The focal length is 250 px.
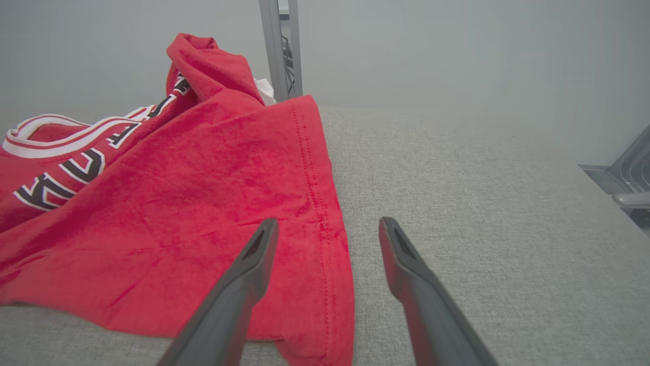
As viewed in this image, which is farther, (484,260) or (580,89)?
(580,89)

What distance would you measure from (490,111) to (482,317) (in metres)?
0.642

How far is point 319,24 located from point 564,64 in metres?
0.542

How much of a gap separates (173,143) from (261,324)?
0.421 ft

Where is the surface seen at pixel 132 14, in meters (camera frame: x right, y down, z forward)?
(-0.376, -0.368, 0.476)

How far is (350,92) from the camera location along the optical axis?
0.594 metres

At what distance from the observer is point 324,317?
0.123m

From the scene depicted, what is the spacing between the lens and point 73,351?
0.386 ft

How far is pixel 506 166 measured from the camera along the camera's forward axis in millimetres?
233

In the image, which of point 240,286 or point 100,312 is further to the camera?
point 100,312

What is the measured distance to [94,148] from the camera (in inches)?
6.67

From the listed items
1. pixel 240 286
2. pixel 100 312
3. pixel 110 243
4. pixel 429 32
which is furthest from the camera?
pixel 429 32

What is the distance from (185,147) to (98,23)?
583mm

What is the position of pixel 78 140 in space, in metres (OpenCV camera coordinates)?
(-0.221, -0.056, 0.220)

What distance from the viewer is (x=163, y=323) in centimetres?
12.5

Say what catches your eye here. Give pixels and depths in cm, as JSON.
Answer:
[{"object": "red hem", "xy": [325, 238], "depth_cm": 14.9}]

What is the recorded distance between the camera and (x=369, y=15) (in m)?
0.482

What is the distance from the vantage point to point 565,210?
19.4 cm
